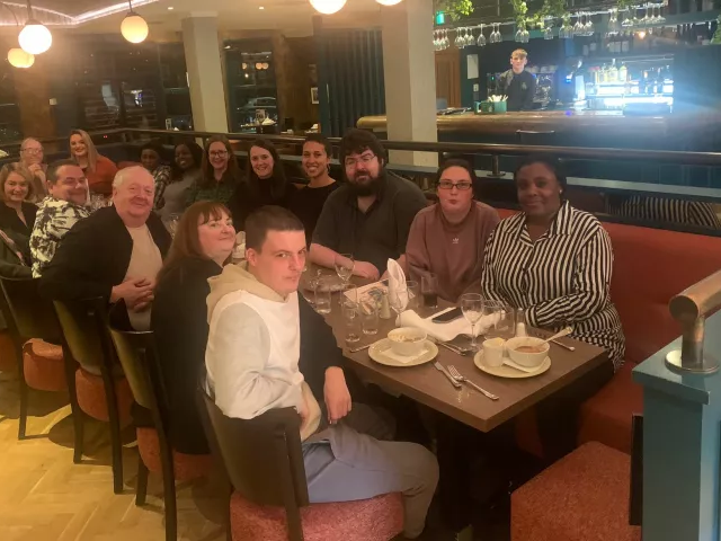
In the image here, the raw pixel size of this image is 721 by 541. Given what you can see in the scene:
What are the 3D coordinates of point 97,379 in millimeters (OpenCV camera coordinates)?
(-1172, 484, 3137)

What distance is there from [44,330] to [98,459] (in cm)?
68

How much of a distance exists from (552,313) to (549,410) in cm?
40

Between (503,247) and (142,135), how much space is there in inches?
326

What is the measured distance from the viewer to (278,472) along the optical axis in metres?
1.83

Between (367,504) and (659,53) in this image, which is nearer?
(367,504)

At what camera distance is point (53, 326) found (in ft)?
11.2

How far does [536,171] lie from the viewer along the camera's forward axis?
9.34 ft

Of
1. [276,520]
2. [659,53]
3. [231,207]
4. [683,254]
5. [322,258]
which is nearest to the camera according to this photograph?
[276,520]

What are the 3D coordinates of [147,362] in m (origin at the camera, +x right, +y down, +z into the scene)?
(-0.71, 0.31, 2.36)

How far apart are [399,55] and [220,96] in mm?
4276

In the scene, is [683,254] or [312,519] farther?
[683,254]

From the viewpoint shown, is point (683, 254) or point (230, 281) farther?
point (683, 254)

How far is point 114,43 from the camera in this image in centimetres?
1283

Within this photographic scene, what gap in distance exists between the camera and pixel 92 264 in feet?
10.3

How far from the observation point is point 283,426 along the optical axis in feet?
5.81

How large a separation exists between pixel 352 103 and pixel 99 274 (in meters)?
5.85

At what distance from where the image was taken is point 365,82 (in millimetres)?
8622

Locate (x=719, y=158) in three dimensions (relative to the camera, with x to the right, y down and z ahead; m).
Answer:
(1.48, -0.46, 2.98)

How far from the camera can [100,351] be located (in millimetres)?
2929

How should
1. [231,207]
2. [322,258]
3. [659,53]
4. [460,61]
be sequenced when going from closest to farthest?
1. [322,258]
2. [231,207]
3. [659,53]
4. [460,61]

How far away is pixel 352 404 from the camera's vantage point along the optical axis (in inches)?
100

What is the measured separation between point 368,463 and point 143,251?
5.64ft
